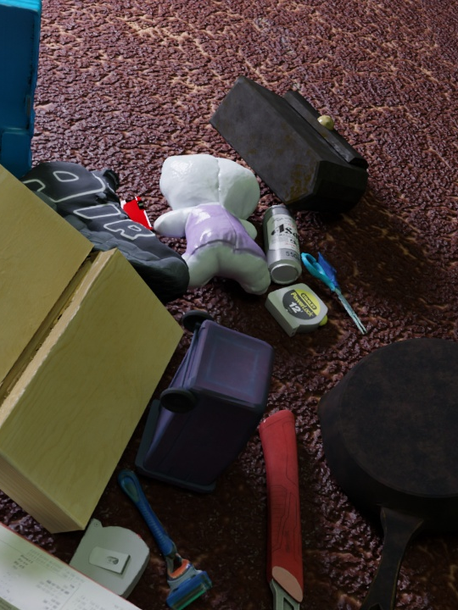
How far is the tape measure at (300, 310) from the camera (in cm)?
93.8
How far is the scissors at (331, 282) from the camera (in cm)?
97.4
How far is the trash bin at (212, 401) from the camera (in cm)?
71.7
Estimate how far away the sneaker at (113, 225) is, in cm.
87.5
